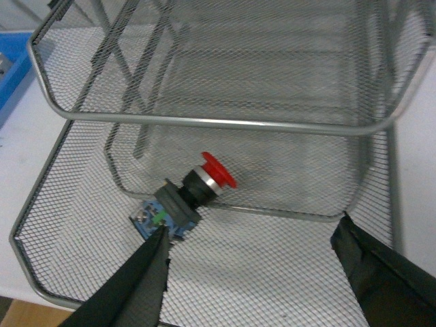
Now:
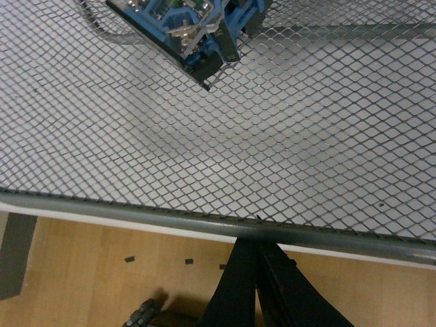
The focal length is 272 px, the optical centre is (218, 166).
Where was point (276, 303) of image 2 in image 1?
on the gripper
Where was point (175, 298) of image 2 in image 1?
out of view
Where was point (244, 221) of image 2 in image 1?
on the gripper
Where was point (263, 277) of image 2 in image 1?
on the gripper
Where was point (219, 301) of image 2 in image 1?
on the gripper
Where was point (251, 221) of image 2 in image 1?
on the gripper
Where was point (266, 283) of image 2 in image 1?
on the gripper
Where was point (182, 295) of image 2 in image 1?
out of view
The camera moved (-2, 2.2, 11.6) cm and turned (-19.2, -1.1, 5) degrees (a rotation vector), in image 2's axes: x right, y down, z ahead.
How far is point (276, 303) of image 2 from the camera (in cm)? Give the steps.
Match in image 1: it moves with the camera, so can't triangulate
Depth ≈ 6.8 cm
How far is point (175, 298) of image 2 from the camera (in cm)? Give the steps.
Match in image 1: out of view, so can't triangulate
Depth ≈ 87.5 cm
